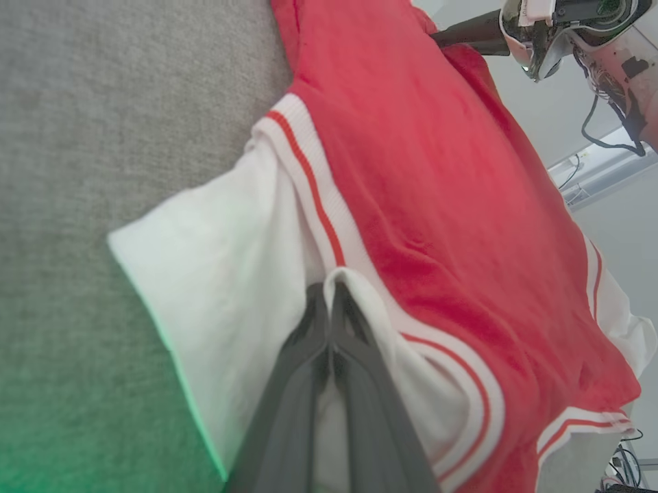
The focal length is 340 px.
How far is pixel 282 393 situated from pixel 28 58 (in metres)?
0.084

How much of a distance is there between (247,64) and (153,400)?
0.094 metres

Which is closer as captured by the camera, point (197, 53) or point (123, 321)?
point (123, 321)

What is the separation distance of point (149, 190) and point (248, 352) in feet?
0.137

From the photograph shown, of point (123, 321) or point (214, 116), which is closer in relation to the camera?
point (123, 321)

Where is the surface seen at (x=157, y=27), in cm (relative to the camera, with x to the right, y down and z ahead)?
(-4.6, -5.8, 8.7)

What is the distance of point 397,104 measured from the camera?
5.22 inches

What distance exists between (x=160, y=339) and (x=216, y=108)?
61 millimetres

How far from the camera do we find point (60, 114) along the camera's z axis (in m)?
0.067

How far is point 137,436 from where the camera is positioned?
6.3 cm

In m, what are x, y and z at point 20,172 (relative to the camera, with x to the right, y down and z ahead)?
(-0.056, -0.014, 0.060)

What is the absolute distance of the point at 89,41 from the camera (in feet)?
0.245

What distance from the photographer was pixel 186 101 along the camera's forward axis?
0.086 metres

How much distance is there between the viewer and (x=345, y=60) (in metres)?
0.120

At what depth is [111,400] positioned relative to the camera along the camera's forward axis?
0.202 ft

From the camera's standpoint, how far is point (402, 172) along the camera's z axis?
115 millimetres

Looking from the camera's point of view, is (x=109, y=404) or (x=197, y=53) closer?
(x=109, y=404)

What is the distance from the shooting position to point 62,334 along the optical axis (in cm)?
5.9

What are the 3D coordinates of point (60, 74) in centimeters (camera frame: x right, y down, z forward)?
(-5.6, -3.6, 6.9)

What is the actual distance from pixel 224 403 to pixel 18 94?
0.240ft

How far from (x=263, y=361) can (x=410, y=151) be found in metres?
0.091
